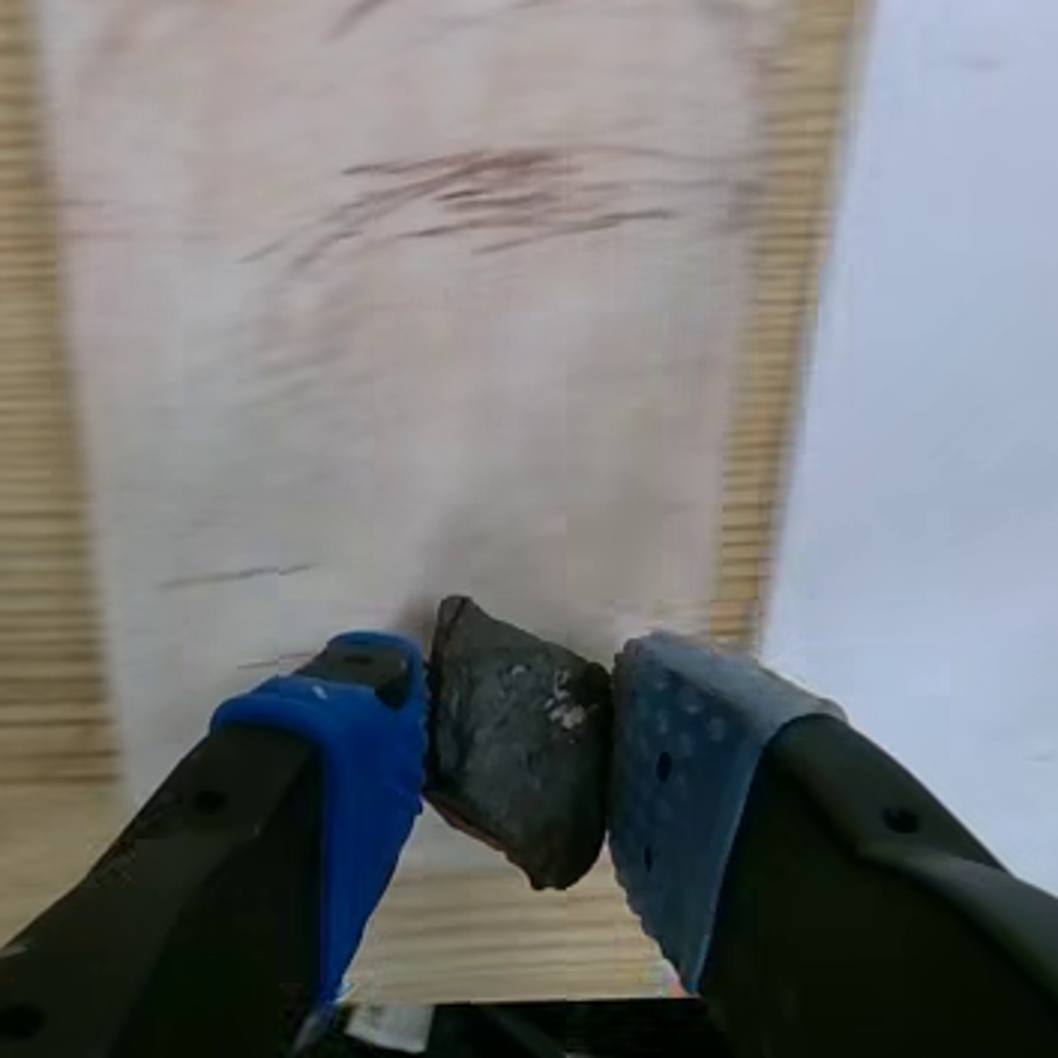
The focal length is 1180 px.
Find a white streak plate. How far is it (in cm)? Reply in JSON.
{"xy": [406, 349], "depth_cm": 10.8}
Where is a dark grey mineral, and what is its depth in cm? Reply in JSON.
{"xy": [511, 747], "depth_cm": 14.3}
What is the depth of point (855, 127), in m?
0.112
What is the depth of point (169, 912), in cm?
8.9
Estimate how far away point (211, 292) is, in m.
0.105
